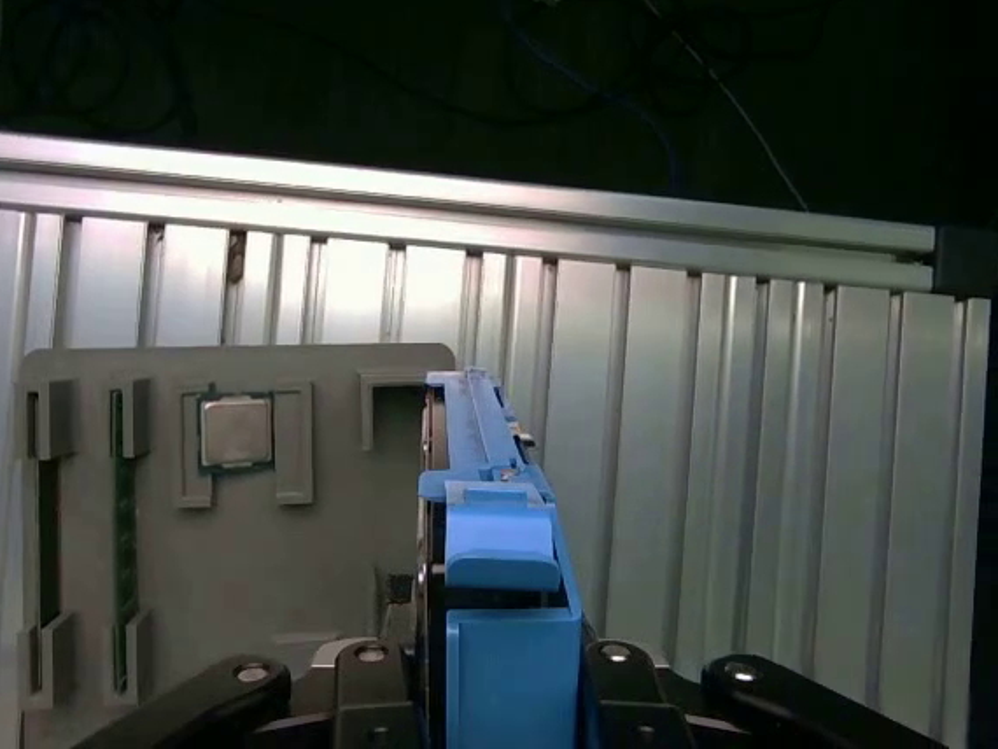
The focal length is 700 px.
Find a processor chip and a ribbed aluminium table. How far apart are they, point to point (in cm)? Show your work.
Processor chip: pixel (237, 429), depth ≈ 32.8 cm
Ribbed aluminium table: pixel (725, 485), depth ≈ 37.1 cm
Gap across the image ≈ 25.2 cm
Depth gap = 37.1 - 32.8 = 4.3 cm
Straight-line distance = sqrt(gap across the image^2 + depth gap^2) = sqrt(25.2^2 + 4.3^2) = 25.6 cm
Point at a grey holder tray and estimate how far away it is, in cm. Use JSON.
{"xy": [233, 611], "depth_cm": 33.4}
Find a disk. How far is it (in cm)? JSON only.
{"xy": [489, 594], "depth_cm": 10.9}
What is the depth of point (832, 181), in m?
1.281
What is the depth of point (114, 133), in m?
1.142
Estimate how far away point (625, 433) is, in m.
0.366
